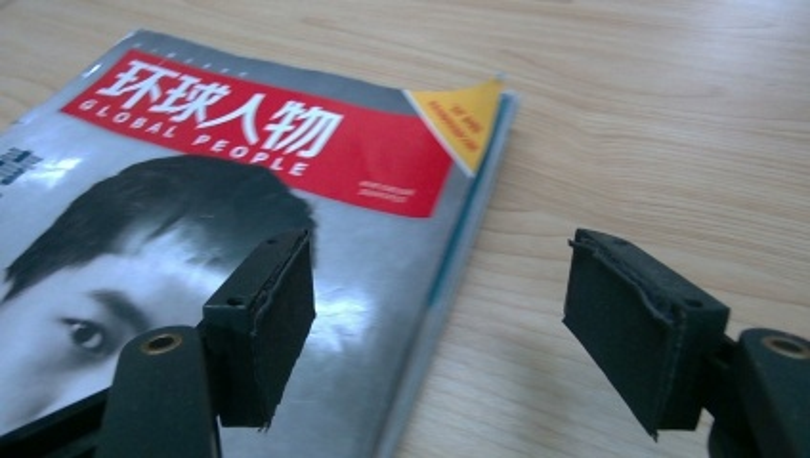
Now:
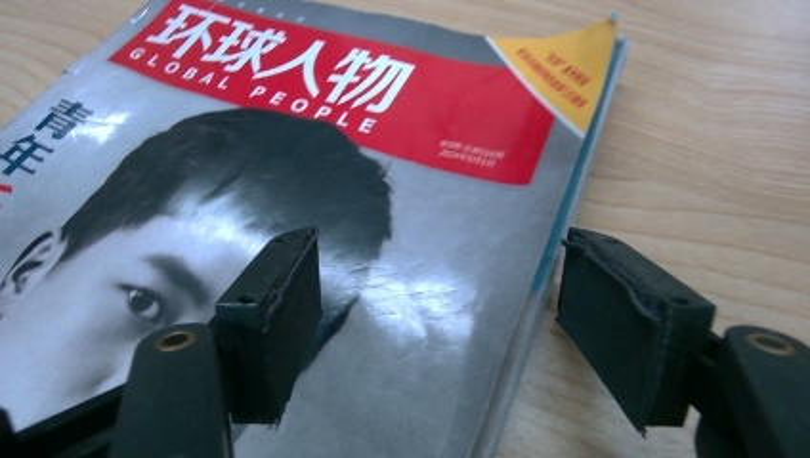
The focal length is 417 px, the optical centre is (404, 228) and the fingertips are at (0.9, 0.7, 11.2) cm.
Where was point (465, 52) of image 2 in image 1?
[385, 104]
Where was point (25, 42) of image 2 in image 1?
out of view
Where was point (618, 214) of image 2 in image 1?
[511, 240]
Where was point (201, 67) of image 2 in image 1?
[149, 117]
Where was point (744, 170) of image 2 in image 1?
[611, 201]
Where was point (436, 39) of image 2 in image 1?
[361, 92]
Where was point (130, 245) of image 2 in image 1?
[76, 282]
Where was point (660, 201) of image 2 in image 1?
[545, 228]
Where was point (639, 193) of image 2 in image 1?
[528, 222]
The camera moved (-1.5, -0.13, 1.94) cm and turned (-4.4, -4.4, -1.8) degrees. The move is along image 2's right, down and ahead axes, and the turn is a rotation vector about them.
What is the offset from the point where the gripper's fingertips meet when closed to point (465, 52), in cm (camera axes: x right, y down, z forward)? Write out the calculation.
Same point in image 1: (385, 104)
Lens distortion: small
Corrected for the turn = (385, 104) rotated by (4.4, 4.4, 1.8) degrees = (421, 68)
Parallax in x = 421 - 465 = -44 px
Pixels from centre = 421 - 404 = 17 px
Depth = (focal length * move right - pixels from centre * move ahead) / parallax = (417 * (-1.5) - 17 * 1.94) / (-44) = (-625.5 - 32.98) / (-44) = -658.48 / (-44) = 15.0 cm
Right of the camera = (x - centre x) * depth / focal length = (465 - 404) * 15.0 / 417 = 2.2 cm
Down from the camera = (y - centre y) * depth / focal length = (52 - 228) * 15.0 / 417 = -6.3 cm
Offset = (right, down, depth) - fingertips = (2.2, -6.3, 15.0) - (0.9, 0.7, 11.2) = (1.3, -7.0, 3.8) cm
Would closing now pinch that exact spot? no
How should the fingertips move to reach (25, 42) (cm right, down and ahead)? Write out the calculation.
Same point in image 1: out of view, so can't triangulate
Depth by eye: about 20.5 cm
Right of the camera = (x - centre x) * depth / focal length = (25 - 404) * 20.5 / 417 = -18.6 cm
Down from the camera = (y - centre y) * depth / focal length = (42 - 228) * 20.5 / 417 = -9.1 cm
Offset = (right, down, depth) - fingertips = (-18.6, -9.1, 20.5) - (0.9, 0.7, 11.2) = (-19.5, -9.8, 9.3) cm
Would closing now pinch that exact spot? no
